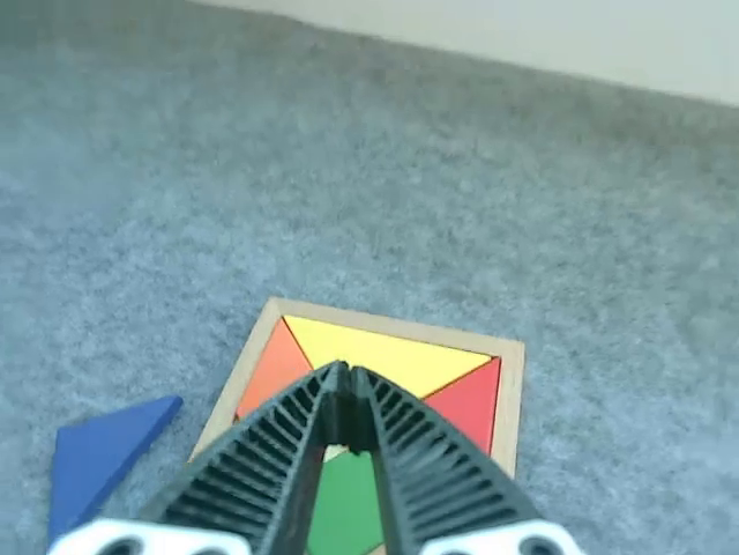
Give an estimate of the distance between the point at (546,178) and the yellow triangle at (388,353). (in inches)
6.4 inches.
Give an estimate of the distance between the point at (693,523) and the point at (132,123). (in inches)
15.4 inches.
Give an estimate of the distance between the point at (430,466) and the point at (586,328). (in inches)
7.0 inches.
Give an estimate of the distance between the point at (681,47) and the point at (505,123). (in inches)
5.3 inches.
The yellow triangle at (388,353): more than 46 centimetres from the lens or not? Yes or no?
No.
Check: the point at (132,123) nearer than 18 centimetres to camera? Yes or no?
No.
